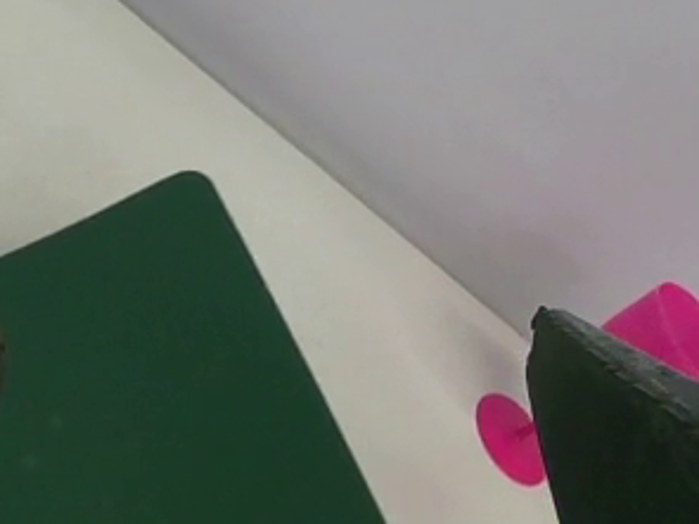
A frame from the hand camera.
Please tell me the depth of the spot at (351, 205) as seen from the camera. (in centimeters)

Approximately 75.0 cm.

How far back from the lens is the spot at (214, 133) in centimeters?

68.2 cm or so.

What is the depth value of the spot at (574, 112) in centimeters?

It's 70.2 cm away.

